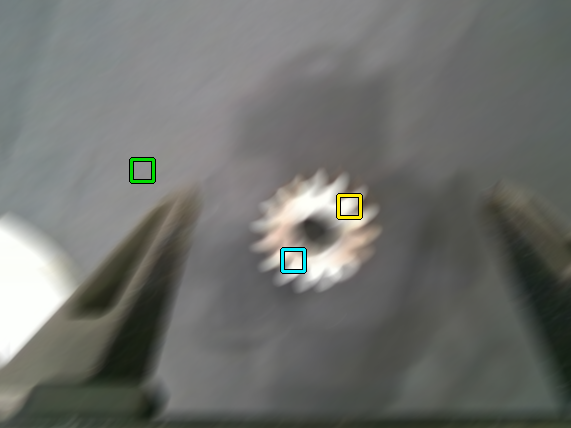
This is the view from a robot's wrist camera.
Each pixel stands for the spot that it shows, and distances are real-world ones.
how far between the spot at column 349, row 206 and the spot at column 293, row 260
~32 millimetres
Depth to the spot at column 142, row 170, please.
About 168 millimetres from the camera.
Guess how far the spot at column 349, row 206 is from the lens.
I'd estimate 153 millimetres.
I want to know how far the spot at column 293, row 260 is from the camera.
160 millimetres from the camera.
